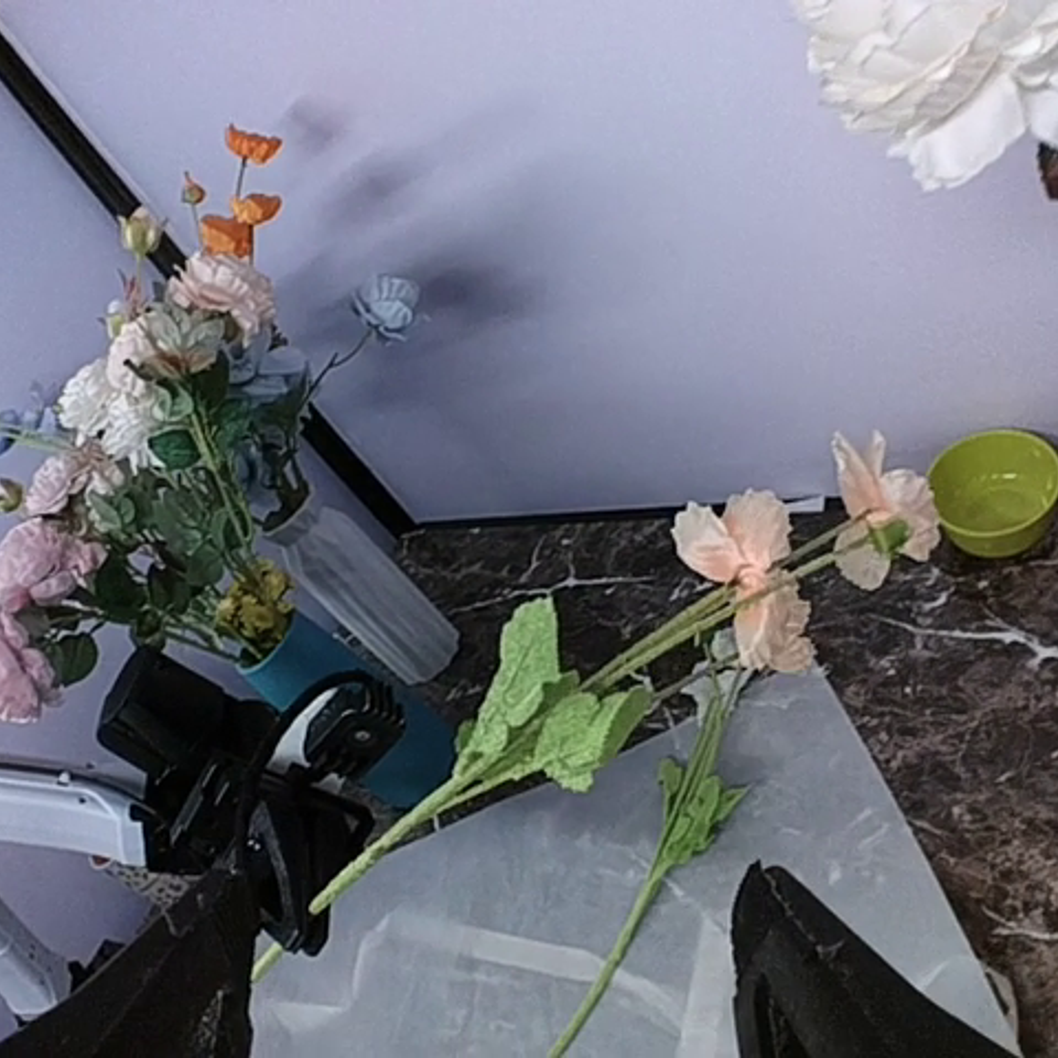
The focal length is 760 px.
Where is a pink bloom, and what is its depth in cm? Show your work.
Location: (735, 549)
Endpoints: (726, 507), (762, 668)
Apparent span = sqrt((762 - 726)**2 + (668 - 507)**2) = 165 px
Real span ~ 6.4 cm
Depth = focal length * real span / apparent span = 760 * 6.4 / 165 = 29.5 cm
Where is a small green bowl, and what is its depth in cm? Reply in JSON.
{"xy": [999, 479], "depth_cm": 50.9}
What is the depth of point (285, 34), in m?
0.542
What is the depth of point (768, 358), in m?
0.584
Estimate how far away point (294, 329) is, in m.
0.876
